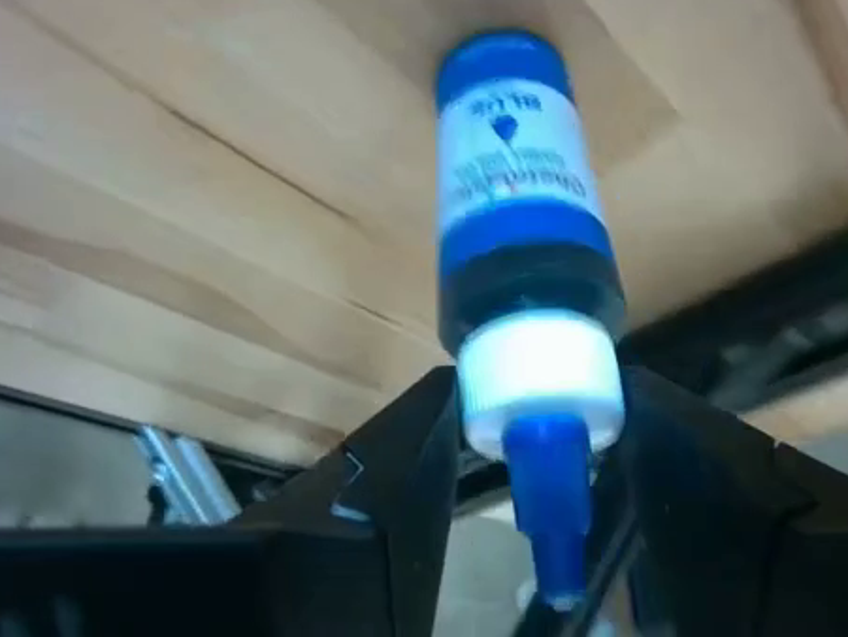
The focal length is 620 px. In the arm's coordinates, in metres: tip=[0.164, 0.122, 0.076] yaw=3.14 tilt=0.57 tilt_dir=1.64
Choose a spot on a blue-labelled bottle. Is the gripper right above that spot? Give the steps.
Blue-labelled bottle: at (530, 313)
Where the gripper would land: (518, 93)
Gap right in the picture ≈ -0.004 m
Gap up in the picture ≈ 0.020 m, after correcting for the viewing angle (in raw pixels, the point is below the landing spot)
Picture right, in the arm's axes = (cos(yaw), sin(yaw)) = (cos(3.14), sin(3.14)) = (-1.000, 0.002)
Picture up, in the arm's axes = (-sin(yaw), cos(yaw)) = (-0.002, -1.000)
Move = gap right × picture right + gap up × picture up = -0.004 × (-1.000, 0.002) + 0.020 × (-0.002, -1.000) = (0.004, -0.020) m
Goal = tip + move = (0.164, 0.122) + (0.004, -0.020) = (0.168, 0.102) m
Length of the move = √(0.004² + (-0.020)²) = 0.02040 m
Lined up (within 0.02 m)? 0.02040 ≥ 0.02, so no
